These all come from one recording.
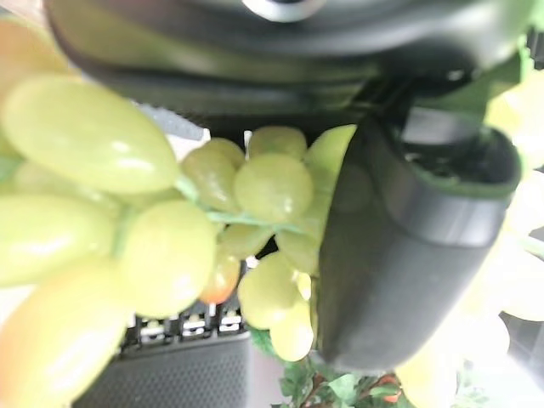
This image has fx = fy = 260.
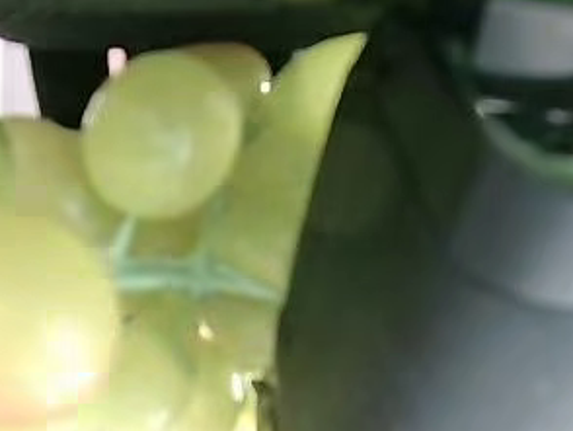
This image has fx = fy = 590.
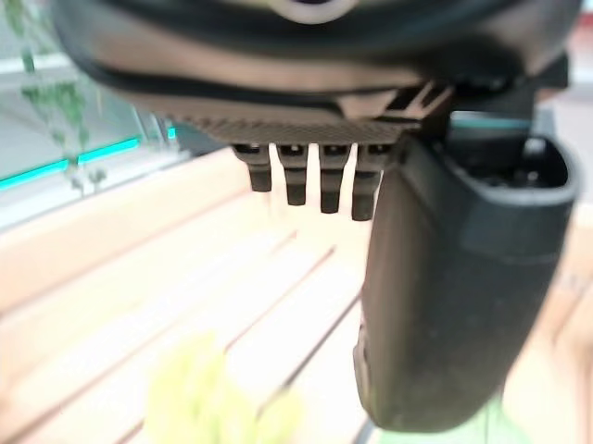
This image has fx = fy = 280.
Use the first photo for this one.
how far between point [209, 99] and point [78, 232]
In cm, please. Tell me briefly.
Best guess: 4.5 centimetres.
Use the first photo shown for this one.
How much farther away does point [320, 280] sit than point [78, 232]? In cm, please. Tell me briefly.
2.9 centimetres more distance.
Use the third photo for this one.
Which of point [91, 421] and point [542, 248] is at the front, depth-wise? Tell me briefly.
The closer one is point [542, 248].
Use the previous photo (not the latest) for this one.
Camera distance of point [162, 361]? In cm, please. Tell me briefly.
The depth is 9.4 centimetres.
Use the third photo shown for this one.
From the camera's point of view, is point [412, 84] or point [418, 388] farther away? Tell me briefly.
Looks like point [418, 388].
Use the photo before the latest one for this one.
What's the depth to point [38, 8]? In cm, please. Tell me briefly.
About 7.0 centimetres from the camera.
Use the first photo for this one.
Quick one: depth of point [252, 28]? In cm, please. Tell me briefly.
Close to 4.6 centimetres.
